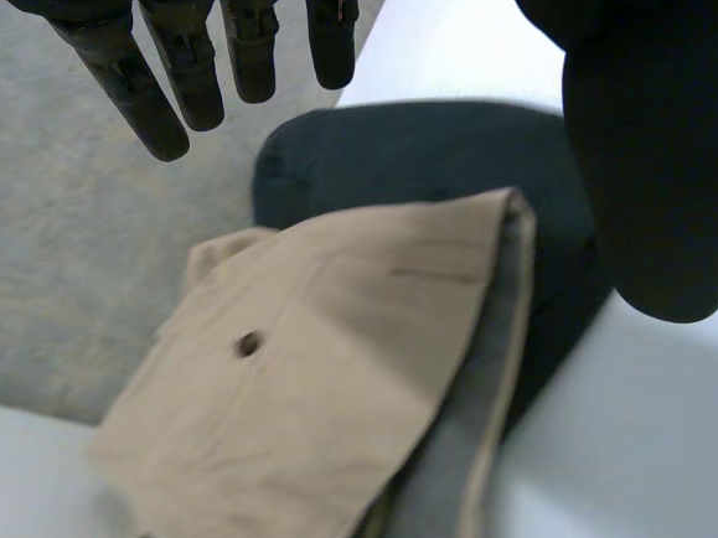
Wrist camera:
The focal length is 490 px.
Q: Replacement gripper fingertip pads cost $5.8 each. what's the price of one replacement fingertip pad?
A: Each replacement fingertip pad costs $5.8.
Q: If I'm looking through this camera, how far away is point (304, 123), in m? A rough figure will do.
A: 0.42
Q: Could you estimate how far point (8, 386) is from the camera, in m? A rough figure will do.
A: 0.48
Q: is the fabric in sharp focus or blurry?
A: Blurry, soft focus.
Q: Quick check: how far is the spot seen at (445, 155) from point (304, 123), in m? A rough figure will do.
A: 0.19
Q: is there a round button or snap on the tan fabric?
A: Yes, a dark one.
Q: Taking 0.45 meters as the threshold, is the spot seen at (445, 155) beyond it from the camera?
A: Nope
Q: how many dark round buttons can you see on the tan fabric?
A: There is one dark round button.
